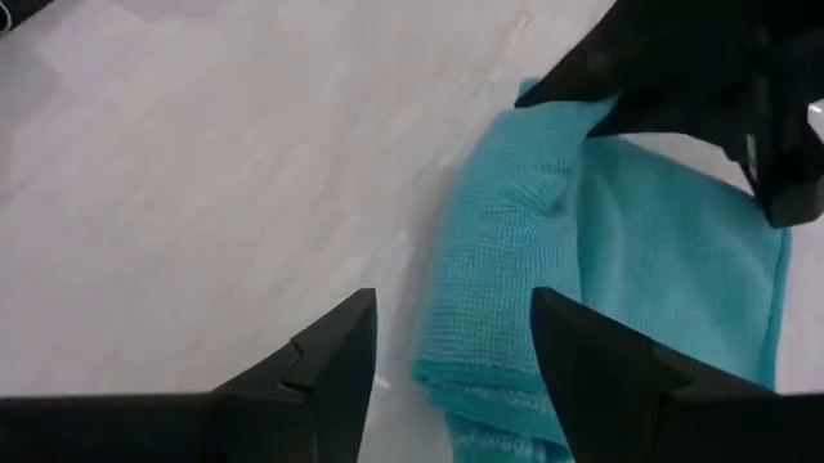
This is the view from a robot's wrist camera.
> need to line the fingers up with the turquoise towel seen at [631, 225], which way, left or right?
right
> How much further along its pointing direction must the tool tip go to reach the level of the turquoise towel seen at [631, 225], in inches?
3.6 inches
